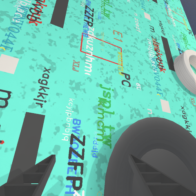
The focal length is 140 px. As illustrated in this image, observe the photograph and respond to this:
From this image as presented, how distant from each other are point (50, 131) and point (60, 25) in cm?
16.9

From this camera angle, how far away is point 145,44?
0.31 meters

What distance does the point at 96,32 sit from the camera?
25.7 centimetres

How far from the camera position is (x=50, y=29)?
214 mm

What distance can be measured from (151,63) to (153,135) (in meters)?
0.15

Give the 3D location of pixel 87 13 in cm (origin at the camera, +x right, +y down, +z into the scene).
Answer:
(-2.0, -15.7, 26.9)

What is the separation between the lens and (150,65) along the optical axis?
0.29 m

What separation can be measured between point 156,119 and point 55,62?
0.537 ft

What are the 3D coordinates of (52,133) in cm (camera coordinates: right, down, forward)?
(-5.0, 3.9, 15.6)

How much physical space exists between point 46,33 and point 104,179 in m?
0.21

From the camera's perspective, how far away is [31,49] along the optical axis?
0.19 m

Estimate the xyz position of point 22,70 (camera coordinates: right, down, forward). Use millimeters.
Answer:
(-91, -32, 169)

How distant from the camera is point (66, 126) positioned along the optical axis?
6.52 inches

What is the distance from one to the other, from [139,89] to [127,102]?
0.126 ft

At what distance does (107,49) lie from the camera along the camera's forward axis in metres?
0.25

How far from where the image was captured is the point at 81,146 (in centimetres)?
16.4

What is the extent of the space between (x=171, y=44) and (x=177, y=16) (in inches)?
6.41

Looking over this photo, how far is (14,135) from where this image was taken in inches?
5.48
